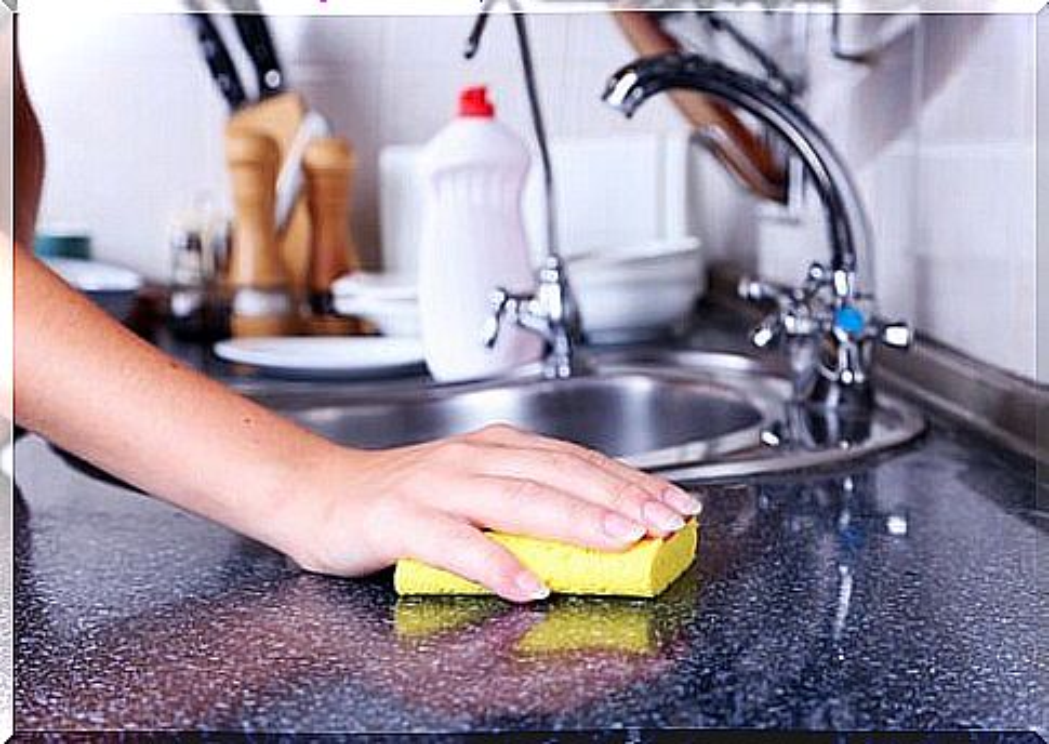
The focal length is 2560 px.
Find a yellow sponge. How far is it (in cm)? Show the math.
Location: (572, 567)
Opposite edges: (394, 578), (695, 554)
Span in pixels = sqrt((695 - 394)^2 + (578 - 554)^2) = 302 px
True span ≈ 14.4 cm
Depth = focal length * true span / span in pixels = 2560 * 14.4 / 302 = 122.1 cm
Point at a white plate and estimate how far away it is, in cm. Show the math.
Location: (325, 355)
Opposite edges: (215, 351), (422, 357)
Span in pixels = sqrt((422 - 215)^2 + (357 - 351)^2) = 207 px
True span ≈ 15.8 cm
Depth = focal length * true span / span in pixels = 2560 * 15.8 / 207 = 195.4 cm
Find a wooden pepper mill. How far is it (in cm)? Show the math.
Location: (256, 238)
Opposite edges: (247, 130), (264, 334)
Span in pixels = sqrt((264 - 247)^2 + (334 - 130)^2) = 205 px
True span ≈ 17.3 cm
Depth = focal length * true span / span in pixels = 2560 * 17.3 / 205 = 216.0 cm
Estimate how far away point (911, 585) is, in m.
1.250
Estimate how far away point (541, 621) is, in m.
1.203
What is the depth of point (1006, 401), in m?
1.528
